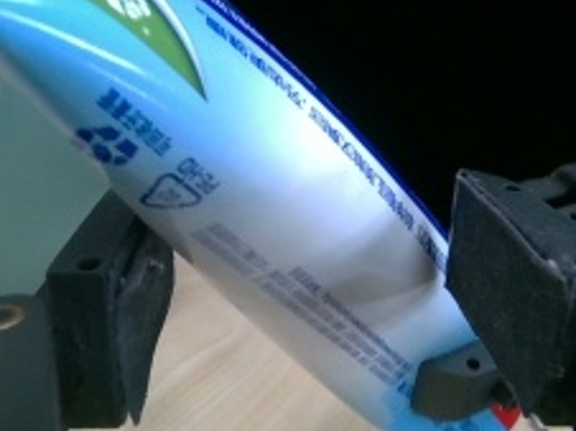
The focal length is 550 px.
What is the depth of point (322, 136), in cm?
10.2
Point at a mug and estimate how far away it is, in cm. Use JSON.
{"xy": [14, 189], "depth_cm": 16.6}
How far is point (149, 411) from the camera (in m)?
0.212
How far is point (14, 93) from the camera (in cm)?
15.3
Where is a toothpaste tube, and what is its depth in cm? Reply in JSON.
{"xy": [243, 169], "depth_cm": 9.5}
